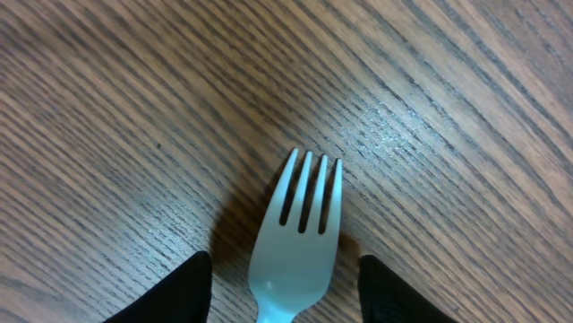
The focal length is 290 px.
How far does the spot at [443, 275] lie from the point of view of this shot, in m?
Roughly 0.103 metres from the viewpoint.
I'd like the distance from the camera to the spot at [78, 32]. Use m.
Looks like 0.087 metres.
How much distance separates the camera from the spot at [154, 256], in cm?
I'd say 10.1 centimetres.
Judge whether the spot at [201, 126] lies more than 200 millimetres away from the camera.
no
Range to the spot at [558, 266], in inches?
Approximately 4.0 inches.
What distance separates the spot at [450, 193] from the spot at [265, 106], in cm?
The distance is about 6.8 centimetres.
